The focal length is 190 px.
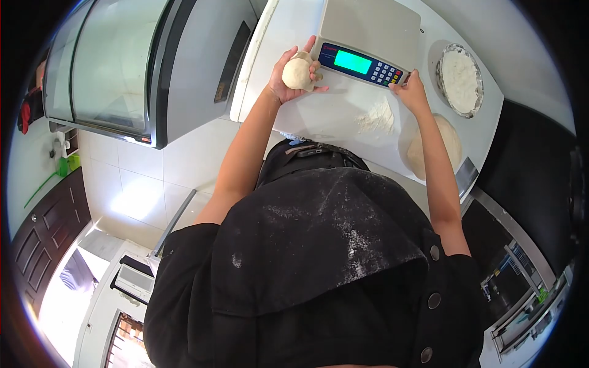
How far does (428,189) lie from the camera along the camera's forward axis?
303mm

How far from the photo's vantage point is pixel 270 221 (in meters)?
0.145

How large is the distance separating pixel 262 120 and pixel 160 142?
15.19 inches

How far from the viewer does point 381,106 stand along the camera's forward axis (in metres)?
0.384

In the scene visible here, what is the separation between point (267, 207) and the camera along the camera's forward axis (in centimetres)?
15.2

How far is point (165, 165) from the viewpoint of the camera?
1.265 meters

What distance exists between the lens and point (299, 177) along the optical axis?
168mm

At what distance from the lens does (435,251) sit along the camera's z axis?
0.427 feet

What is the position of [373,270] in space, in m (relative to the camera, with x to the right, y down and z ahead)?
(0.040, 0.039, 0.087)

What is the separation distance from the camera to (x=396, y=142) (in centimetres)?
43.3

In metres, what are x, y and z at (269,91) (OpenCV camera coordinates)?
(-0.053, -0.201, 0.325)

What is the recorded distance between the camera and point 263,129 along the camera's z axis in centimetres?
32.6

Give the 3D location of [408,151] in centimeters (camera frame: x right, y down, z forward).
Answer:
(30.6, -11.8, 44.1)
